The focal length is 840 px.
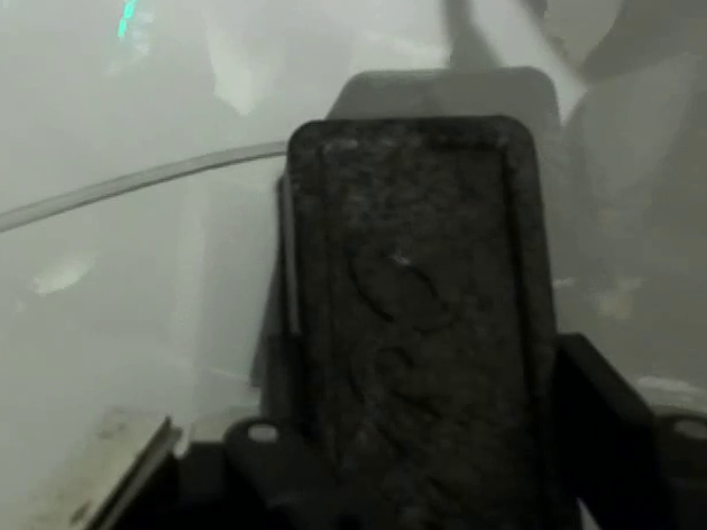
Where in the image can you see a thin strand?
(9, 218)

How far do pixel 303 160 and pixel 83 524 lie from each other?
0.085 meters

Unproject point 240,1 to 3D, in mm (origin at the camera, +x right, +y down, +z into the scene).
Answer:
(-28, -65, 210)

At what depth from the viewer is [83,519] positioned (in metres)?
0.100

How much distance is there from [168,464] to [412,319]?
2.29 inches

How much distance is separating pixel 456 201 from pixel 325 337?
3.8 centimetres

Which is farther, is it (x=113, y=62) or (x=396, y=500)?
(x=113, y=62)

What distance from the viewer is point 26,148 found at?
0.639 ft

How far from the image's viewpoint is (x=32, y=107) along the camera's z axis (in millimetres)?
197

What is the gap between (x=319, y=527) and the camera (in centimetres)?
9.4

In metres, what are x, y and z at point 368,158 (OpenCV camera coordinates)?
(0.003, -0.020, 0.165)

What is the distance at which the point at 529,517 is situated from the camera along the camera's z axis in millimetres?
143

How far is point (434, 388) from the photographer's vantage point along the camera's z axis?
15.2cm

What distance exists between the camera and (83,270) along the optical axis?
19.2 cm

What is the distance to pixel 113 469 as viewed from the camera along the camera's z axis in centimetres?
10.9

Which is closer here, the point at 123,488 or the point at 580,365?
the point at 123,488

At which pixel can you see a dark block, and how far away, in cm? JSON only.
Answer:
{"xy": [411, 326], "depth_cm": 15.6}

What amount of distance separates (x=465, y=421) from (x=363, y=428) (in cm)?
1.8

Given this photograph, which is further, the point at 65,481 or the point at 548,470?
the point at 548,470
